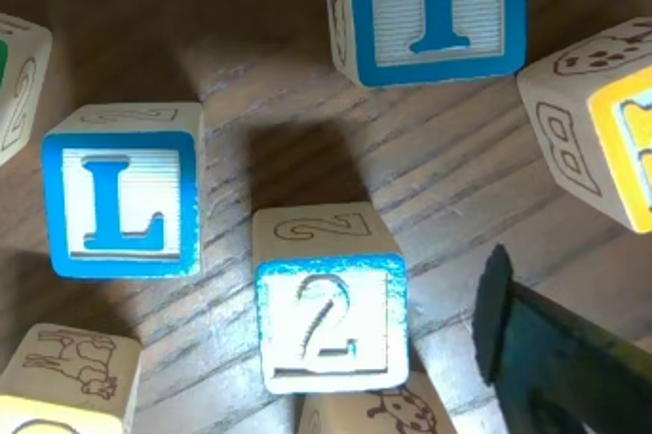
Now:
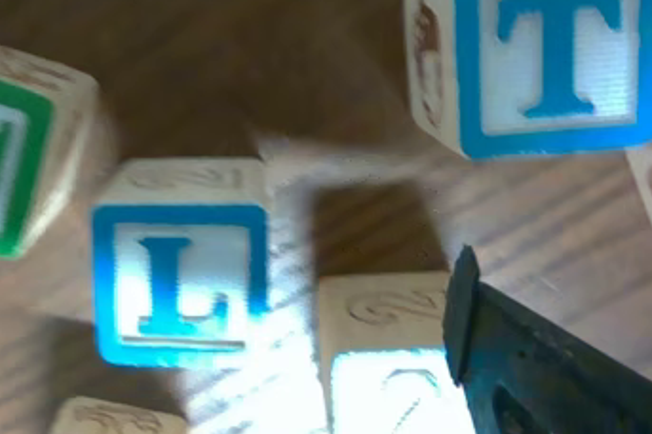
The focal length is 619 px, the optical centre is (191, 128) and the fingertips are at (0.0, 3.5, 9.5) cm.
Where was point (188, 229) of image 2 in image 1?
[126, 154]
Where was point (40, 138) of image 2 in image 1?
out of view
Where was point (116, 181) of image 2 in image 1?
[68, 119]
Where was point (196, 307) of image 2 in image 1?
[136, 224]
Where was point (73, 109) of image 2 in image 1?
[27, 53]
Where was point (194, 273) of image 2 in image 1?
[134, 194]
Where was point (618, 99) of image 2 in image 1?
[489, 34]
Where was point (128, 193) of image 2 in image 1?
[75, 125]
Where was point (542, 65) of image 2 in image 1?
[425, 5]
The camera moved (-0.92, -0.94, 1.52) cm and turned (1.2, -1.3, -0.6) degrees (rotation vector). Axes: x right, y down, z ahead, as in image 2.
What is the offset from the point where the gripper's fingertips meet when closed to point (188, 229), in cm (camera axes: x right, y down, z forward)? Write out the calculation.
Match in image 1: (126, 154)
Lens distortion: small
Corrected for the turn = (126, 154) rotated by (-1.2, 1.3, 0.6) degrees = (140, 166)
Parallax in y = 166 - 229 = -63 px
Pixels from centre = 166 - 128 = 38 px
Depth = (focal length × move down - pixels from centre × move ahead) / parallax = (619 × (-0.94) - 38 × 1.52) / (-63) = (-581.86 - 57.76) / (-63) = -639.62 / (-63) = 10.2 cm
Right of the camera = (x - centre x) × depth / focal length = (188 - 191) × 10.2 / 619 = 0.0 cm
Down from the camera = (y - centre y) × depth / focal length = (229 - 128) × 10.2 / 619 = 1.7 cm
Offset = (right, down, depth) - fingertips = (0.0, 1.7, 10.2) - (0.0, 3.5, 9.5) = (0.0, -1.8, 0.7) cm
Between the fingers? maybe
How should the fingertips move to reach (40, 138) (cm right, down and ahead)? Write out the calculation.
Match in image 1: out of view, so can't triangulate
Depth by eye ≈ 10.1 cm
Right of the camera = (x - centre x) × depth / focal length = (40 - 191) × 10.1 / 619 = -2.5 cm
Down from the camera = (y - centre y) × depth / focal length = (138 - 128) × 10.1 / 619 = 0.2 cm
Offset = (right, down, depth) - fingertips = (-2.5, 0.2, 10.1) - (0.0, 3.5, 9.5) = (-2.5, -3.3, 0.6) cm
Between the fingers? no
